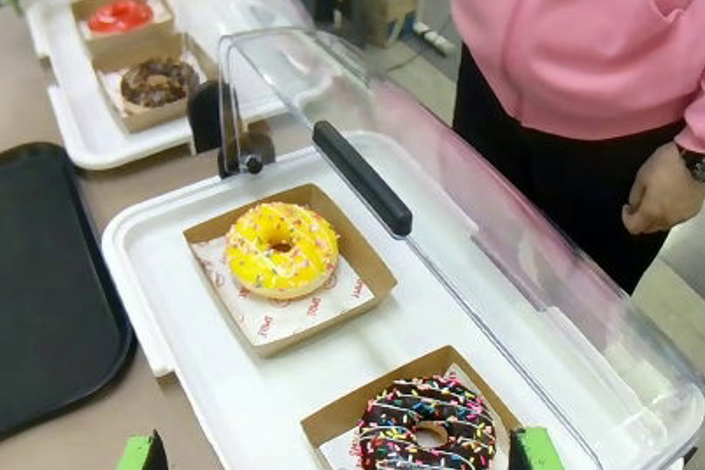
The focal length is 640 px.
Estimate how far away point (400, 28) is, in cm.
266.3
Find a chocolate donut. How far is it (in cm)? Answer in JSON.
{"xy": [153, 83], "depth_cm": 68.9}
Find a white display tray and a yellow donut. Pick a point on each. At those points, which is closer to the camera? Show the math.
White display tray: pixel (249, 402), depth ≈ 45.4 cm
Yellow donut: pixel (281, 248), depth ≈ 53.3 cm
Compare the depths: 45.4 < 53.3
Closer to the camera: white display tray
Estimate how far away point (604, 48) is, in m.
0.54
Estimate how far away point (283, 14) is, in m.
0.56
